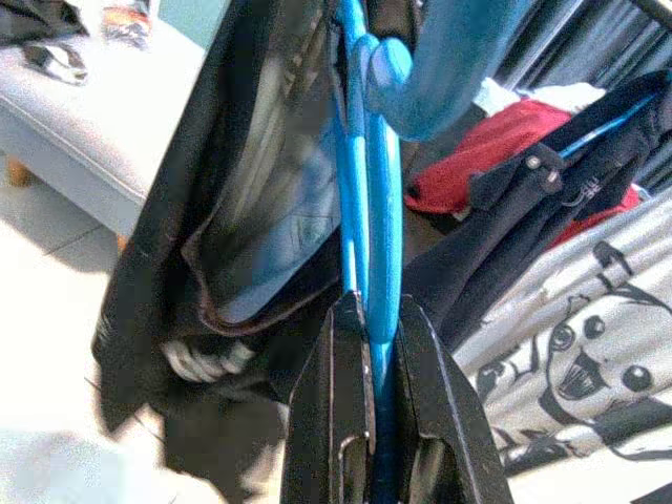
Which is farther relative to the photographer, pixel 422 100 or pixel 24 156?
pixel 24 156

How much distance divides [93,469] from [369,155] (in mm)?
879

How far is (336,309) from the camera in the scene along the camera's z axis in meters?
0.086

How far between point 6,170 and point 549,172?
118.7cm

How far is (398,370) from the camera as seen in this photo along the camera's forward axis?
75 mm

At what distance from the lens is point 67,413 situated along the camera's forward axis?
0.763 meters

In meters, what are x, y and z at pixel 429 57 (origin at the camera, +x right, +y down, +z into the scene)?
(0.014, -0.027, 0.061)

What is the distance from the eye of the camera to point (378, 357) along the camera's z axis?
0.254 ft

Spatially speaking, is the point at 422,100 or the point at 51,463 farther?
the point at 51,463

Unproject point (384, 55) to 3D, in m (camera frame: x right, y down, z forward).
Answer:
(0.008, -0.032, 0.070)

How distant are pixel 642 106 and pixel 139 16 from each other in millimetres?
1118

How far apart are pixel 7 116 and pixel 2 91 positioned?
56 mm

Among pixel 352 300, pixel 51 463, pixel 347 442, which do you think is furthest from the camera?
pixel 51 463

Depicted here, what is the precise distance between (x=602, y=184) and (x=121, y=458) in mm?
878

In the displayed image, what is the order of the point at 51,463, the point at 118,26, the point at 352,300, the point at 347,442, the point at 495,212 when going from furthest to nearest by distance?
the point at 118,26
the point at 51,463
the point at 495,212
the point at 352,300
the point at 347,442

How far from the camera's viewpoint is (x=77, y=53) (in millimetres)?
851

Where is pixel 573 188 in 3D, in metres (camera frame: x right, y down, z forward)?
(0.281, -0.066, 0.491)

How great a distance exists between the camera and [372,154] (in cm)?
7.3

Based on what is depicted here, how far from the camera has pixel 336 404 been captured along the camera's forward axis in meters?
0.067

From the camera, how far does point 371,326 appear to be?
0.256 feet

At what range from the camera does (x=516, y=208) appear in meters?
0.505

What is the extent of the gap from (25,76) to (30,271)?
397mm

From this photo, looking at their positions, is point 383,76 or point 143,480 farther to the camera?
point 143,480
